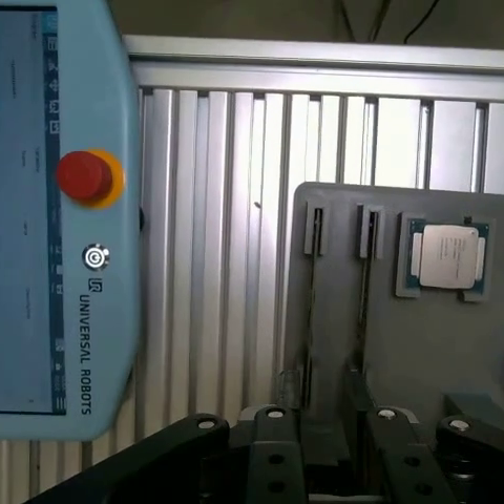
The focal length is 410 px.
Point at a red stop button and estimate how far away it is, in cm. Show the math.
Location: (83, 173)
Edges: (84, 151), (84, 202)
Apparent size = 202 - 151 = 51 px
Physical size ≈ 2.9 cm
Distance from the camera = focal length × physical size / apparent size = 410 × 2.9 / 51 = 23.3 cm
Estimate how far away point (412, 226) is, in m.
0.281
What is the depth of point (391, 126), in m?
0.296
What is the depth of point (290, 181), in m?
0.300
